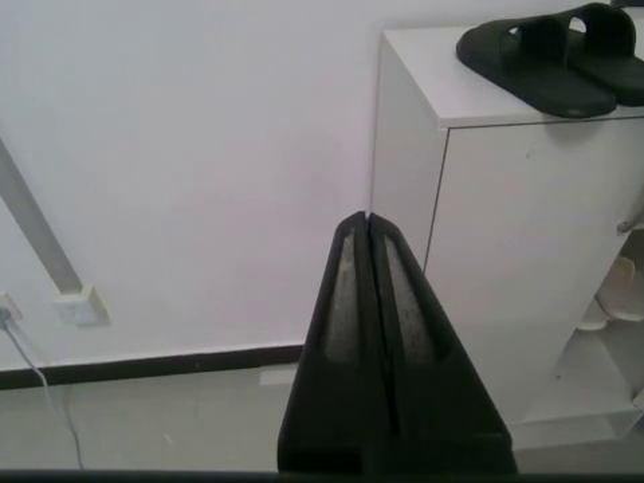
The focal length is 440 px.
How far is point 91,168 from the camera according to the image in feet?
2.33

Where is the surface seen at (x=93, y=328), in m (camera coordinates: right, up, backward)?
(-0.493, -0.186, -0.954)

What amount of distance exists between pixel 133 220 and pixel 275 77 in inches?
14.21

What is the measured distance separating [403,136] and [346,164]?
225 millimetres

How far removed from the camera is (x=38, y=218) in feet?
2.48

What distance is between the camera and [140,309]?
0.93 metres

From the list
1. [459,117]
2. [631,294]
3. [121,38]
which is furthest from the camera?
[631,294]

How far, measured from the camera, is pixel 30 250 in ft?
2.64

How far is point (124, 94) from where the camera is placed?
643 mm

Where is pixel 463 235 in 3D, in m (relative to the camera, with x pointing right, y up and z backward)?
(0.155, 0.007, -0.478)

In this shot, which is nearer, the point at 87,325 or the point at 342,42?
the point at 342,42

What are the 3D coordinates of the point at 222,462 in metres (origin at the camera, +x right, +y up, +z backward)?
(-0.209, -0.462, -0.918)

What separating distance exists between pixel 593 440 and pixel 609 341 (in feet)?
0.78

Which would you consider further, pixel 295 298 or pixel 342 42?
pixel 295 298

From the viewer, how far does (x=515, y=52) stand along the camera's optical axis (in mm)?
471

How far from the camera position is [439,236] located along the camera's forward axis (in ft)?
1.55

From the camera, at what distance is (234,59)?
625 millimetres

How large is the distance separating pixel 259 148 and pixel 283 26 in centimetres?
18.7

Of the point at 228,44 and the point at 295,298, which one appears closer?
the point at 228,44

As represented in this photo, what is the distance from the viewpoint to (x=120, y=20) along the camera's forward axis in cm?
58.3

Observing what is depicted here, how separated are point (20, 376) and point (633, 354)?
52.87 inches

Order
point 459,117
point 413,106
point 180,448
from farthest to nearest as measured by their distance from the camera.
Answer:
point 180,448
point 413,106
point 459,117

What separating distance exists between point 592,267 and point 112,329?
36.04 inches
